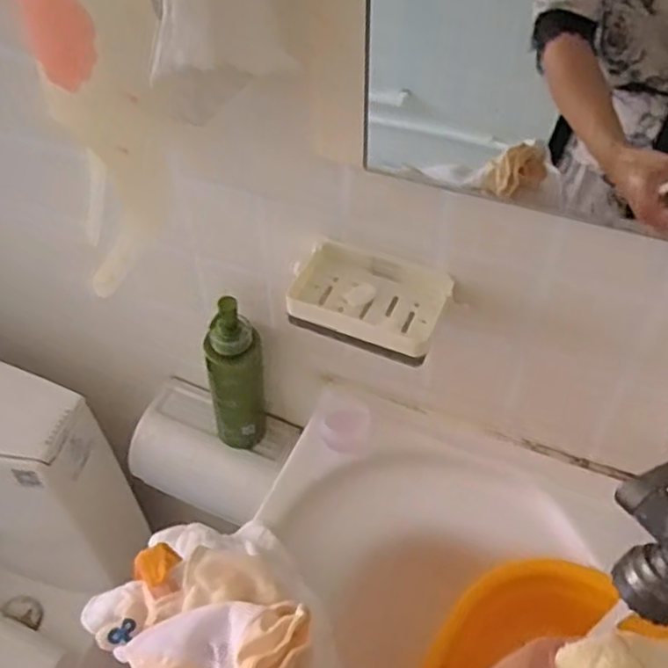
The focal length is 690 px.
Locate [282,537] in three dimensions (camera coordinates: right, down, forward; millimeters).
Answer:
(-53, 209, 712)

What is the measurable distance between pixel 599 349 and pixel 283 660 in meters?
0.370

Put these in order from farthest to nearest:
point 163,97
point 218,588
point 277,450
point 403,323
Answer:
point 277,450
point 403,323
point 218,588
point 163,97

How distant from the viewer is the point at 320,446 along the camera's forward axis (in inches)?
29.93

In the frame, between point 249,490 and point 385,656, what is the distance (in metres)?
0.296

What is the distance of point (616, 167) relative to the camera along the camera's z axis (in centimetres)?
80.9

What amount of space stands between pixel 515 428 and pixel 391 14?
5.641ft

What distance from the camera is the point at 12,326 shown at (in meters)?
1.646

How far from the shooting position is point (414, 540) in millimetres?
725

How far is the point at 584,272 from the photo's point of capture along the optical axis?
575mm

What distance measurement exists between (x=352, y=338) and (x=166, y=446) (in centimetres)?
41.5

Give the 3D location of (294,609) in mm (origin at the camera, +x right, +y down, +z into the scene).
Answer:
(-31, 212, 532)

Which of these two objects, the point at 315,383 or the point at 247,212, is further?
the point at 315,383

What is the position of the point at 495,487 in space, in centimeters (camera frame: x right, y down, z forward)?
(17.1, 16.3, 73.5)

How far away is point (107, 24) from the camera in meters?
0.457

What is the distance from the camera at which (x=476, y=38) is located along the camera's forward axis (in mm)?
2204

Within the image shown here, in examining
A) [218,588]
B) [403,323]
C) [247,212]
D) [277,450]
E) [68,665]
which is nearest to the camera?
[218,588]

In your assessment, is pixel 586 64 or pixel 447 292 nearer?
pixel 447 292

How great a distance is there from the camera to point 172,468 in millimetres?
922

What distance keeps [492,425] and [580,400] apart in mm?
98

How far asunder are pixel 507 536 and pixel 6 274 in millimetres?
1228

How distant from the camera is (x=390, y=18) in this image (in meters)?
2.091

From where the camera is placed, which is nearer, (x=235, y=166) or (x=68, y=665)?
(x=235, y=166)
